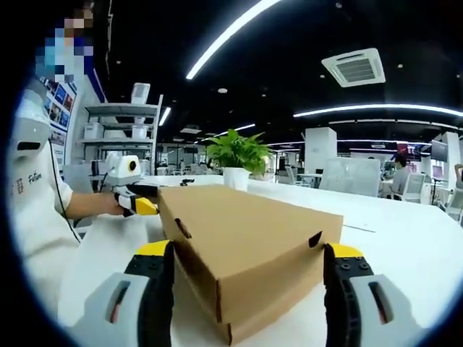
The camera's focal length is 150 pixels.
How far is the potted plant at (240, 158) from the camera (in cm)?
80.4
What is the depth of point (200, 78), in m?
2.53
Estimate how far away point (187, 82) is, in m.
2.60
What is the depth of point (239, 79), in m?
2.61
